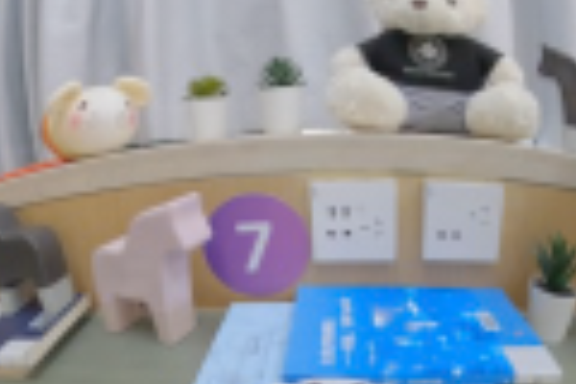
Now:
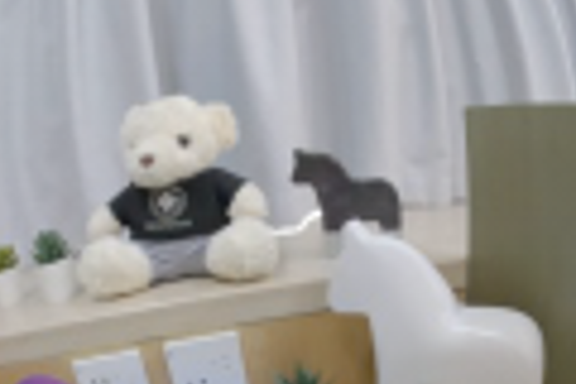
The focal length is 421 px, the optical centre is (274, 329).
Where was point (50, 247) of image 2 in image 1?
[284, 73]
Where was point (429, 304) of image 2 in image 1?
out of view
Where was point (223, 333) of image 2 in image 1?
[487, 184]
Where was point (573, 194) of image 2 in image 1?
out of view
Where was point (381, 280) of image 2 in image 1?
out of view
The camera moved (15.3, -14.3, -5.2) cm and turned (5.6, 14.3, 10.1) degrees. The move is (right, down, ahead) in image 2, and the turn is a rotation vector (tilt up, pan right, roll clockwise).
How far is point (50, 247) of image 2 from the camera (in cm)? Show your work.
Same point in image 1: (284, 73)
Lens distortion: too large to triangulate
Estimated depth: about 50.5 cm
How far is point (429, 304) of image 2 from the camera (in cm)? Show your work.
Same point in image 1: out of view, so can't triangulate
Estimated depth: about 38.0 cm
